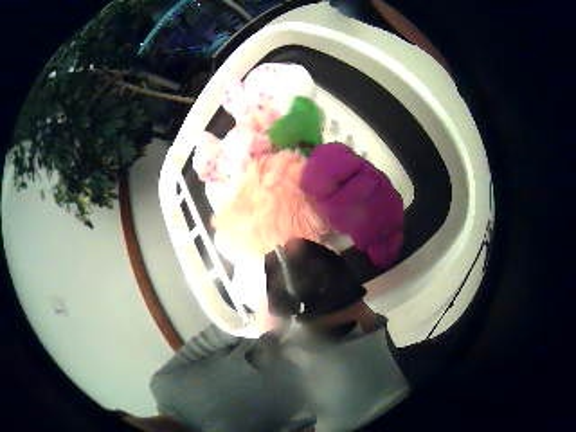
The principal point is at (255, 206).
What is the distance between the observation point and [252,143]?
116 mm

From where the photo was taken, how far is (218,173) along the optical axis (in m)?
0.141
